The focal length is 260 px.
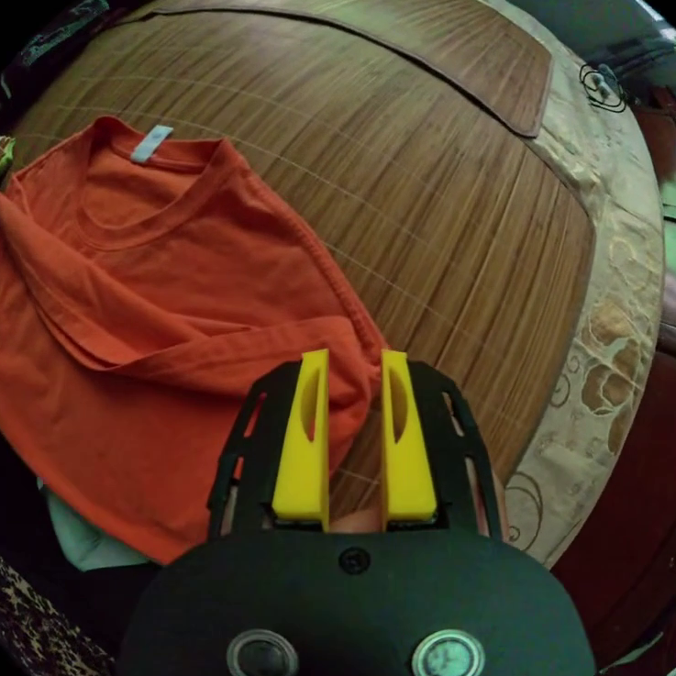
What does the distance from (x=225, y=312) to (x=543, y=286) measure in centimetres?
38.9

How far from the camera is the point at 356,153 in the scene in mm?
231

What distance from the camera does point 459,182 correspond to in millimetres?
250

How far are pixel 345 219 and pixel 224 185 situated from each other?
12.2 centimetres

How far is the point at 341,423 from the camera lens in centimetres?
23.2

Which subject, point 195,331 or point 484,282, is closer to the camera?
point 195,331

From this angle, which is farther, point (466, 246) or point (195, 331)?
point (466, 246)

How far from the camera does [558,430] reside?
28.5cm

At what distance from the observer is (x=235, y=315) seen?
220 mm

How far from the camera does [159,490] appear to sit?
0.695 feet

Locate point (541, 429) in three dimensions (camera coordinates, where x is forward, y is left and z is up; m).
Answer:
(0.293, -0.307, -0.132)

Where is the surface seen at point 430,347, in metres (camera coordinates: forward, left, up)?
(0.262, -0.099, -0.009)

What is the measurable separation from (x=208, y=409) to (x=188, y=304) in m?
0.097

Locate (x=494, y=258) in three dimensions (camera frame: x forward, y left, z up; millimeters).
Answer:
(266, -185, 100)

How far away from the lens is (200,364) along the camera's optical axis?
0.207 m

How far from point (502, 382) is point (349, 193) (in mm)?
284

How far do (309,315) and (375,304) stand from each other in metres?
0.066

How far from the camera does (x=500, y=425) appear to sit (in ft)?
0.935

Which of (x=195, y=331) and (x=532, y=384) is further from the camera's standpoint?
(x=532, y=384)

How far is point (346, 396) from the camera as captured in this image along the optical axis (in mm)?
231

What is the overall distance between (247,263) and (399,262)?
146 millimetres
